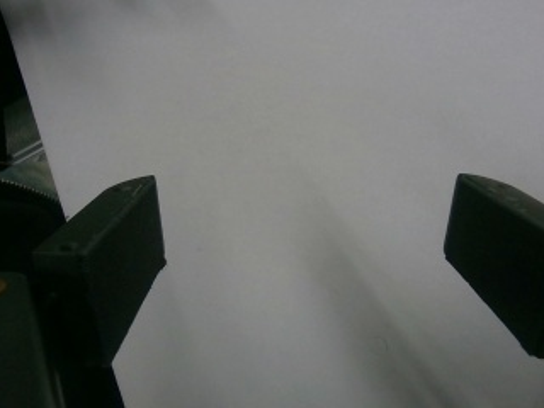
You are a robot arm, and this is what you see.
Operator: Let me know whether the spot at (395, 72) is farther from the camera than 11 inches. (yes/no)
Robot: No.
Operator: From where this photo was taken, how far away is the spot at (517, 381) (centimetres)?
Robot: 12.6 centimetres.
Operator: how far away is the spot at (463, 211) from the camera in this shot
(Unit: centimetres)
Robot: 9.6 centimetres.
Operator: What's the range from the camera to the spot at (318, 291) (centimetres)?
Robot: 15.8 centimetres.
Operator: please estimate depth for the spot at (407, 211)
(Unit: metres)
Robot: 0.167 metres.
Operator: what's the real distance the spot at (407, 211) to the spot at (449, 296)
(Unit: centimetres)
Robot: 4.1 centimetres.
